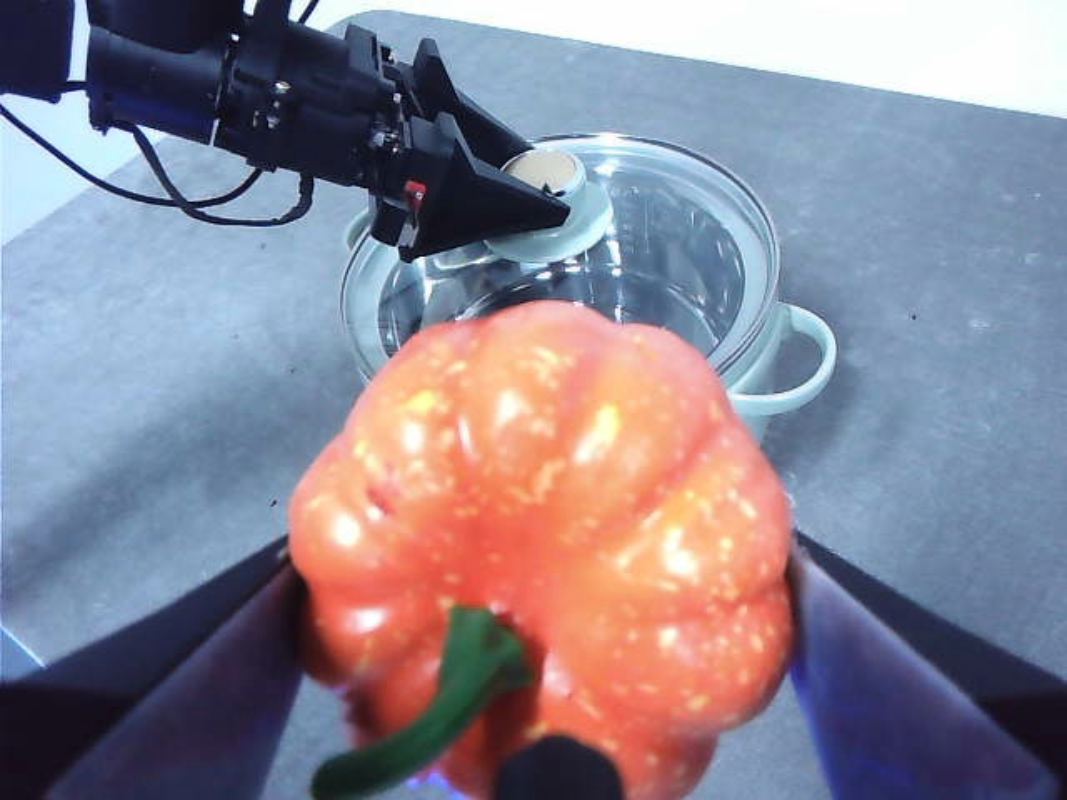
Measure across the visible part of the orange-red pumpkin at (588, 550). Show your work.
True size ≈ 6.5 cm
Endpoints: (292, 550), (789, 550)
Size in pixels = 789 - 292 = 497 px
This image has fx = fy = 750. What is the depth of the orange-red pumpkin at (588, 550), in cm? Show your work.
Distance = focal length * true size / size in pixels = 750 * 6.5 / 497 = 9.8 cm
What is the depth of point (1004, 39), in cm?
64.2
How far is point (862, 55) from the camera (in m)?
0.719
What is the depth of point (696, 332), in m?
0.489
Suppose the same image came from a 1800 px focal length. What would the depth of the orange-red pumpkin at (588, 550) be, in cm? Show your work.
Distance = focal length * true size / size in pixels = 1800 * 6.5 / 497 = 23.5 cm
